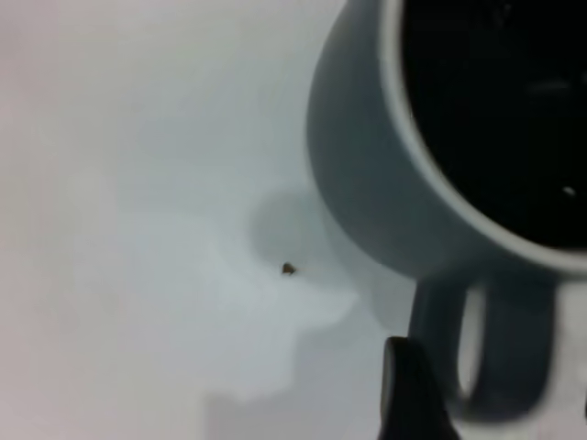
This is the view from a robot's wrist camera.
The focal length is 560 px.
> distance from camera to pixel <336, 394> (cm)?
approx. 19.8cm
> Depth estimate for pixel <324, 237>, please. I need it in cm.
approx. 20.5cm
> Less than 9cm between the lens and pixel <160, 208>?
no
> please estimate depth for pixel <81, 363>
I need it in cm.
approx. 19.4cm
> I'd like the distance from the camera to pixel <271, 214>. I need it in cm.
approx. 20.2cm
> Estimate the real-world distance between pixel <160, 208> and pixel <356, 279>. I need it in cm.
approx. 7.5cm
